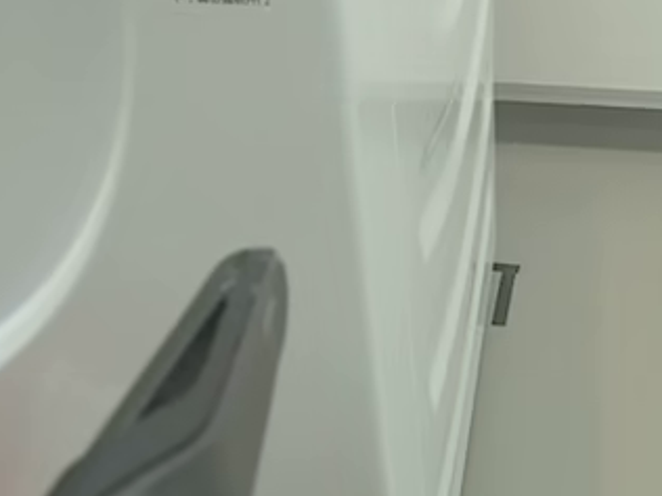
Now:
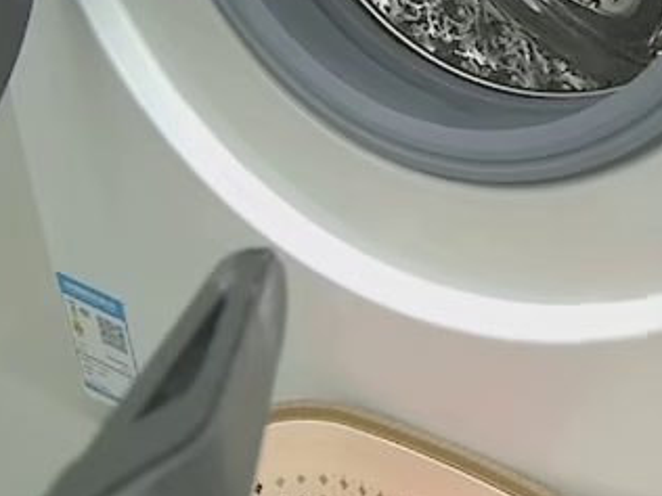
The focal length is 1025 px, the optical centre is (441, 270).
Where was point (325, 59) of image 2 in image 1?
out of view
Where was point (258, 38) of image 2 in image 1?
out of view
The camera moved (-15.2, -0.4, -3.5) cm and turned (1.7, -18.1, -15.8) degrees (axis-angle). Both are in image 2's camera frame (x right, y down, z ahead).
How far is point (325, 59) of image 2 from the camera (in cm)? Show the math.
In image 1: out of view, so can't triangulate
Estimated depth ≈ 53.0 cm
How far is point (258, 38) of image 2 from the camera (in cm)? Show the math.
In image 1: out of view, so can't triangulate
Estimated depth ≈ 53.1 cm
